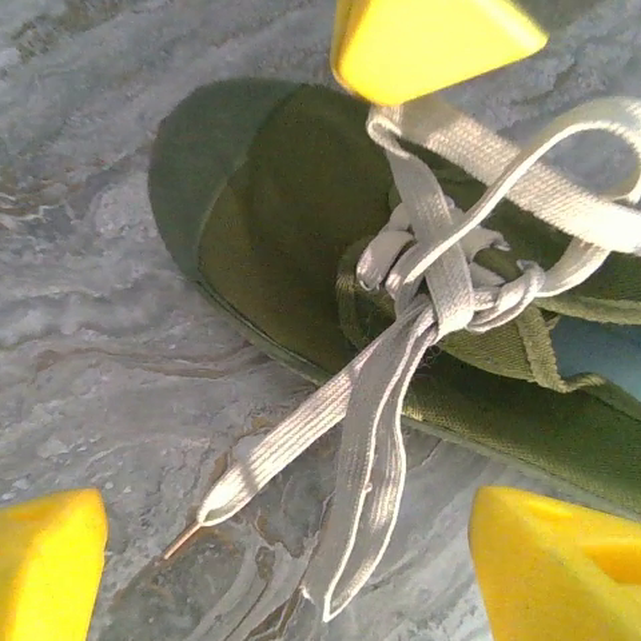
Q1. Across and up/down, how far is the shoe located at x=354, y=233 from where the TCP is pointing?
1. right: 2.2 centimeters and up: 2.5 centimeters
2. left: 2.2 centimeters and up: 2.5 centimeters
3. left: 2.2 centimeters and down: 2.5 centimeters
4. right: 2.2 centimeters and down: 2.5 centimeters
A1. 1. right: 2.2 centimeters and up: 2.5 centimeters

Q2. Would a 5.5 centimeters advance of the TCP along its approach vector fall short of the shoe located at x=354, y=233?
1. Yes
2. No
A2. 1. Yes

